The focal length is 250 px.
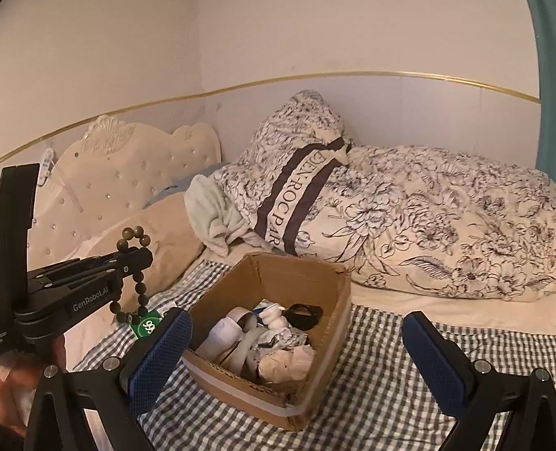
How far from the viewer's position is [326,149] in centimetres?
77.1

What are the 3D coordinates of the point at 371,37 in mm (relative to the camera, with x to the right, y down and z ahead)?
(427, -930, 925)

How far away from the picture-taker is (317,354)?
0.294 m

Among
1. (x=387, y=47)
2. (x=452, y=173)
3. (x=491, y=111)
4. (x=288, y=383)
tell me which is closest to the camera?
(x=288, y=383)

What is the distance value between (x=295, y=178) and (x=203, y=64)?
1.523 m

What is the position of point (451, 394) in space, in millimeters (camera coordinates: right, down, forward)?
(58, 57, 56)

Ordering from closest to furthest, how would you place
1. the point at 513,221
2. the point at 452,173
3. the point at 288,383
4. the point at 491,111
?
the point at 288,383
the point at 513,221
the point at 452,173
the point at 491,111

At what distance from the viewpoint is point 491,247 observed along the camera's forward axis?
460mm

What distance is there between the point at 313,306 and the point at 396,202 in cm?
33.1

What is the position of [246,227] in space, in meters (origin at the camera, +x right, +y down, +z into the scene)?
(-0.099, 0.005, 0.789)

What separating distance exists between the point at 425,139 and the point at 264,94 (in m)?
0.949

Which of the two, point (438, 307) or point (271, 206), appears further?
point (271, 206)

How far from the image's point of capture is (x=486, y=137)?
2.686 feet

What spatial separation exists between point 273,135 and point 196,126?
957 mm

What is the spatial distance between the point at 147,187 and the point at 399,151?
1290 millimetres

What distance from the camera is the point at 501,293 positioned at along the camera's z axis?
0.424m

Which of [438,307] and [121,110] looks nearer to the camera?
[438,307]

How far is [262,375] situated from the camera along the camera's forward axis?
1.086 ft

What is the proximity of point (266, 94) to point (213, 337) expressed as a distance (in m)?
1.404

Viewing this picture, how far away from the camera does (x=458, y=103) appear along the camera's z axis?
0.840m

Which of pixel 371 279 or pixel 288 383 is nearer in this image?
pixel 288 383

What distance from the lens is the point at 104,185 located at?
110.6 centimetres

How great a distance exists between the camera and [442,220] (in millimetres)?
531
